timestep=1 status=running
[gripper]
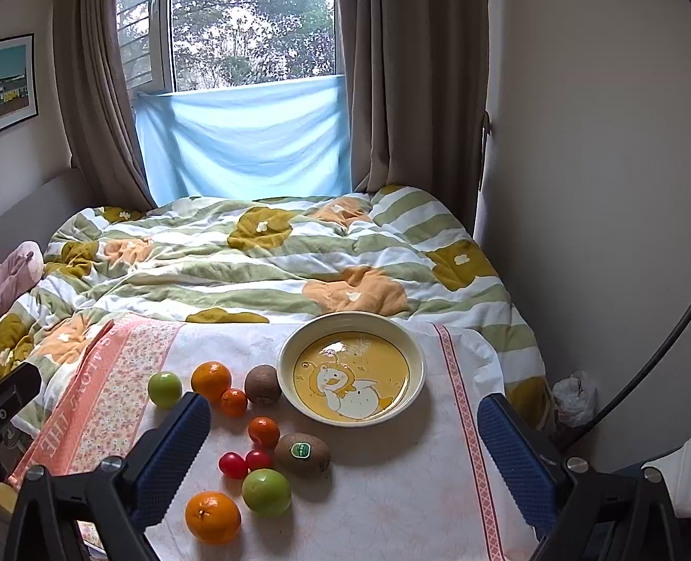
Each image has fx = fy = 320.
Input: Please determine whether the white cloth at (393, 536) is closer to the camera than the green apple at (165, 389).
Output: Yes.
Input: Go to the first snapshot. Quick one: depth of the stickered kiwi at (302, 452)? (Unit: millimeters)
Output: 302 millimeters.
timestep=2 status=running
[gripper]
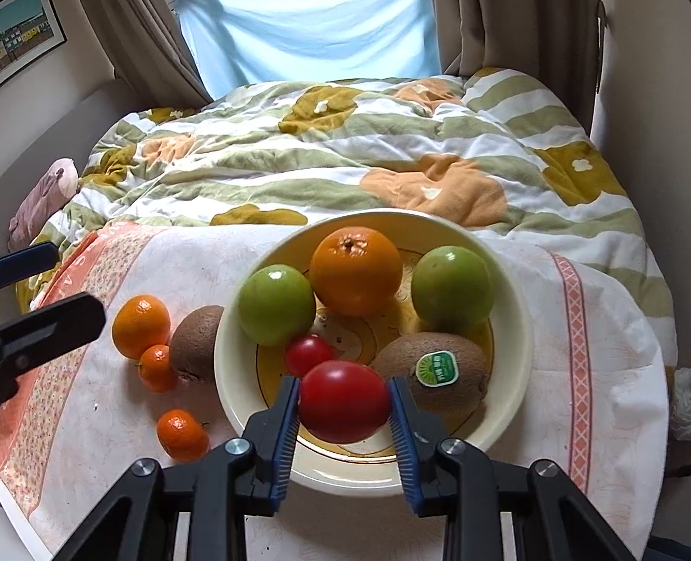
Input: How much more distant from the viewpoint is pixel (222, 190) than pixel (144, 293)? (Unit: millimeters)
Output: 443 millimeters.
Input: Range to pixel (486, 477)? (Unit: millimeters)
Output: 60 millimeters.
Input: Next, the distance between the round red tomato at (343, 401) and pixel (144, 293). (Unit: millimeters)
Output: 292 millimeters.
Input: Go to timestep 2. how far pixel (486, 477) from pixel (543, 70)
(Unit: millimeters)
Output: 1271 millimeters.
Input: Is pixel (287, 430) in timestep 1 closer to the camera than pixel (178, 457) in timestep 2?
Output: No.
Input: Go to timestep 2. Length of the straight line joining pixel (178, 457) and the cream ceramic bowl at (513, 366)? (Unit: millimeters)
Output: 212 millimeters.
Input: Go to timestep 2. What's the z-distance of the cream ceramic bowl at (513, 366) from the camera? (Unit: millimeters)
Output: 156 millimeters.
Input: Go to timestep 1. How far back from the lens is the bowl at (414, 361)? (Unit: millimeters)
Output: 427 millimeters.
